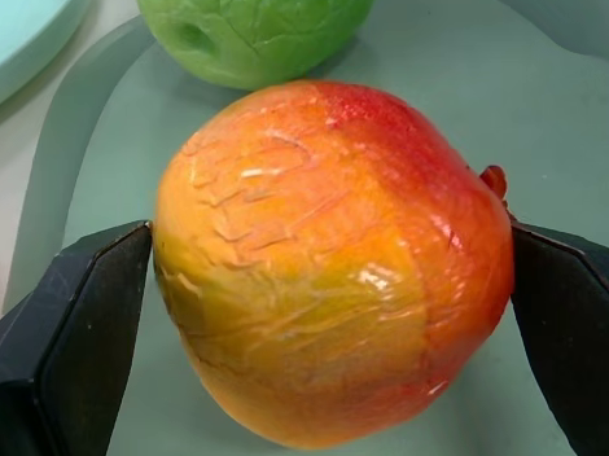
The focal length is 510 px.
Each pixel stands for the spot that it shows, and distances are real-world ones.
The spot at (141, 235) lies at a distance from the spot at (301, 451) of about 5 cm.
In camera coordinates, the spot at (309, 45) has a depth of 14 cm.
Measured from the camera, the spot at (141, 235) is 10 cm away.
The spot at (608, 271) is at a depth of 8 cm.
